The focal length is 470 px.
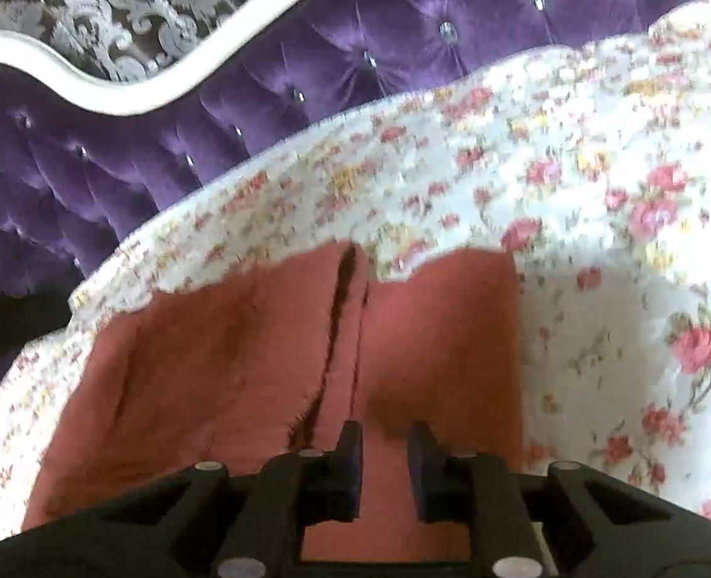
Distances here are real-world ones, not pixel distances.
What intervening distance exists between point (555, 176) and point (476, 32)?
23.7 centimetres

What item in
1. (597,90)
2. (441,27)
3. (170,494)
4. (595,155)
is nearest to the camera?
(170,494)

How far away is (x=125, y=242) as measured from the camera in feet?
2.150

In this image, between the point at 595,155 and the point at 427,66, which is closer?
the point at 595,155

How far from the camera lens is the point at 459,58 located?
425 millimetres

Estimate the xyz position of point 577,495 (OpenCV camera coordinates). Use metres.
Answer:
(0.040, 0.036, 0.072)

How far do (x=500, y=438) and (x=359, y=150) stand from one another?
1.075 feet

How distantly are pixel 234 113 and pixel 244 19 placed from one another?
118 millimetres

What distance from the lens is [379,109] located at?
18.01 inches

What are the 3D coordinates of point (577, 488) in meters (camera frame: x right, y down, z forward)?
(0.041, 0.036, 0.074)

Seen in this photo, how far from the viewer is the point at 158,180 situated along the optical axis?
625 millimetres

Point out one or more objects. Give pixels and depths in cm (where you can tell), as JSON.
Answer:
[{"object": "floral bedspread", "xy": [659, 196], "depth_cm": 20.1}, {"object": "rust-red pants", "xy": [252, 366]}, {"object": "purple tufted headboard", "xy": [189, 121], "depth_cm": 56.5}]

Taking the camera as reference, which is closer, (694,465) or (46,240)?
(694,465)

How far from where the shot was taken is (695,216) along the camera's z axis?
18.1 cm

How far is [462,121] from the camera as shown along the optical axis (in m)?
0.363

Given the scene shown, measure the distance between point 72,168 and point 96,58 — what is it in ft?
0.575

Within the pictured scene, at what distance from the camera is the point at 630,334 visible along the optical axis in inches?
6.55

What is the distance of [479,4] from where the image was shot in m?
0.383
